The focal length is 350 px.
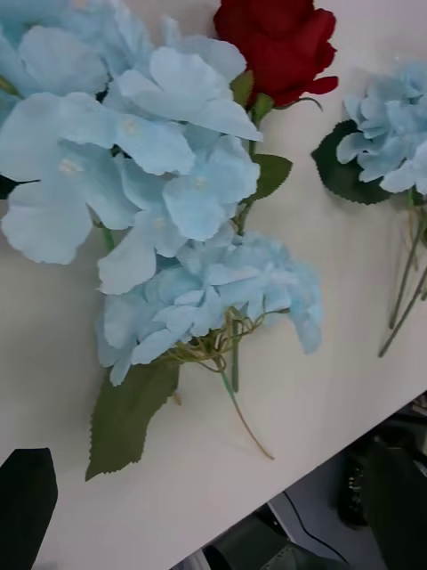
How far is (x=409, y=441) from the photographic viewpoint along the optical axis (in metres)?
2.255

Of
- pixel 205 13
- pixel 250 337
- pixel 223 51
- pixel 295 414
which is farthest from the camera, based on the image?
pixel 295 414

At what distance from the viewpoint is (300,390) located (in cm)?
40.9

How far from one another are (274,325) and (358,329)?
0.160m

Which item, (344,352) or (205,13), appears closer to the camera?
(205,13)

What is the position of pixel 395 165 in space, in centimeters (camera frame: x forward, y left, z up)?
(30.8, -16.4, 10.7)

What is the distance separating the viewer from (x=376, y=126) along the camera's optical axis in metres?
0.321

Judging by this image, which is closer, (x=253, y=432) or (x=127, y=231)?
(x=127, y=231)

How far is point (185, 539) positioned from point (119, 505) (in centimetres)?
10.8

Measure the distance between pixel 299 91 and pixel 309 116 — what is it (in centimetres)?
11.5

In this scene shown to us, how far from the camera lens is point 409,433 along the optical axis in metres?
2.274

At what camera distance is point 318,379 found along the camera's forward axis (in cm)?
42.7

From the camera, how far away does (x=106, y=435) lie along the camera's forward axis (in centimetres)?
22.5

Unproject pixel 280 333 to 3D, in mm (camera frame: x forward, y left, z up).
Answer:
(363, -72, -50)

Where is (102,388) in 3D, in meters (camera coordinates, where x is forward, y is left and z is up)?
(0.233, 0.073, -0.069)

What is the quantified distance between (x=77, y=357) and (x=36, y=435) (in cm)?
6.0

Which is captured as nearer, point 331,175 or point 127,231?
point 127,231

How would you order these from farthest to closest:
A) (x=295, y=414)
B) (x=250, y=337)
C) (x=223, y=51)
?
(x=295, y=414) → (x=250, y=337) → (x=223, y=51)

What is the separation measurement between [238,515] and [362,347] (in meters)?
0.261

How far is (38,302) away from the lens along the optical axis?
8.62 inches

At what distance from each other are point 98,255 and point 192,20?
0.560 ft

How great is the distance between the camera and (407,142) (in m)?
0.301

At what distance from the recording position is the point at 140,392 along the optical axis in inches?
10.48
